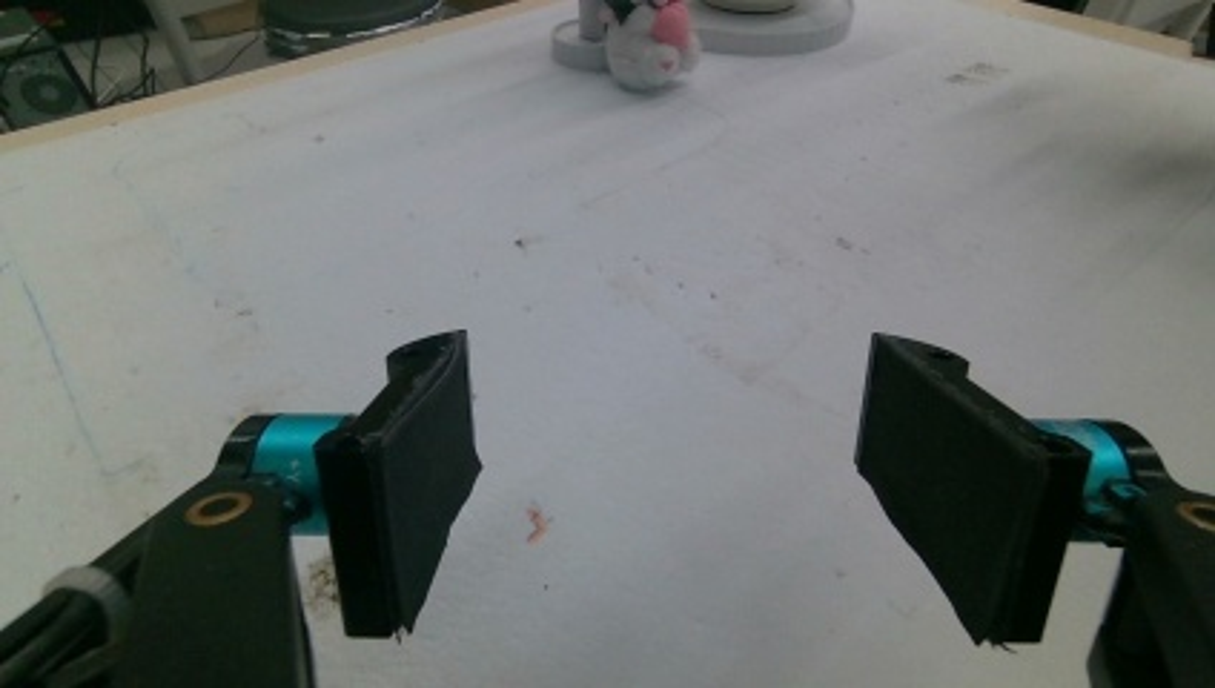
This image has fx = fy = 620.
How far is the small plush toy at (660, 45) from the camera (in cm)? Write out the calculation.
Actual size ≈ 5.5 cm
Edge pixels: (606, 45), (697, 45)
Apparent size = 697 − 606 = 91 px
Depth = focal length × actual size ÷ apparent size = 620 × 5.5 ÷ 91 = 37.5 cm
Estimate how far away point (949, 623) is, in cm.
16.5
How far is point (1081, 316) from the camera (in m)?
0.250
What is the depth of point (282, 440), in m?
0.078
